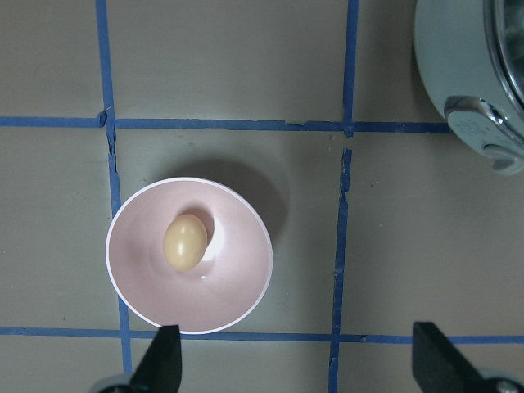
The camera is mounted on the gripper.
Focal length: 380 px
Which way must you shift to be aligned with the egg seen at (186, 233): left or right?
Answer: left
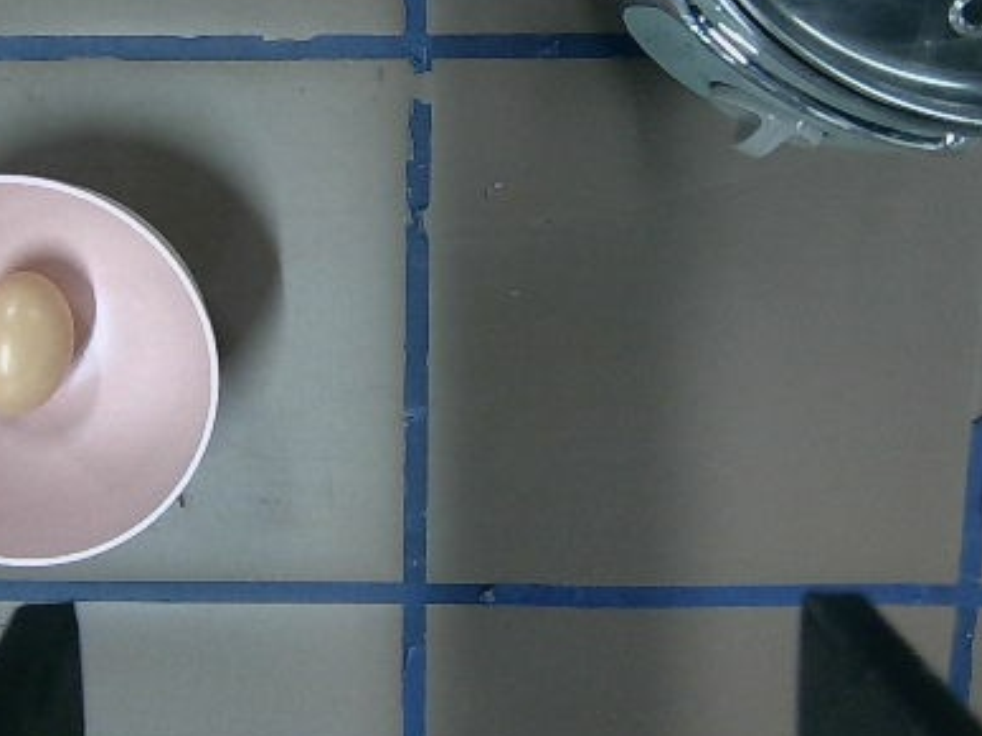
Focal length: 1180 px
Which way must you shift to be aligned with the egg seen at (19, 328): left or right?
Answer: left
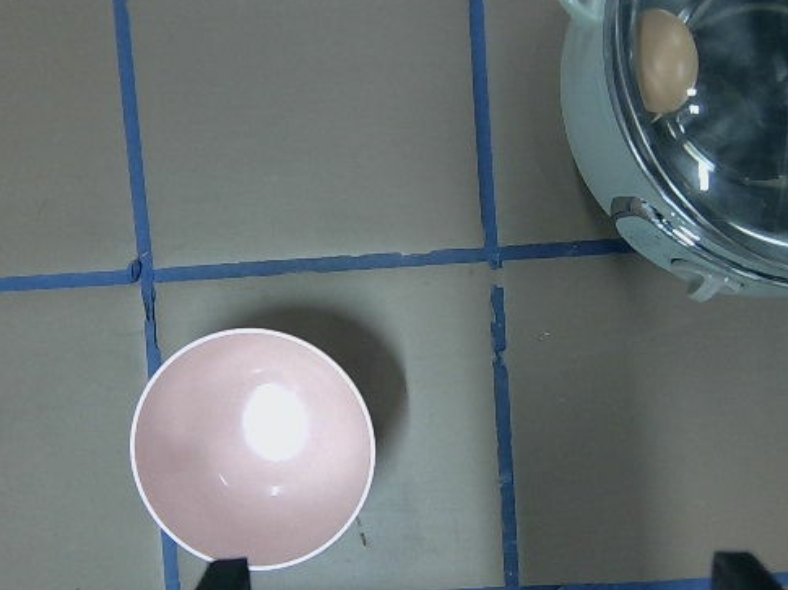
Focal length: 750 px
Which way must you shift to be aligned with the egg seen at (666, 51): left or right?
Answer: right
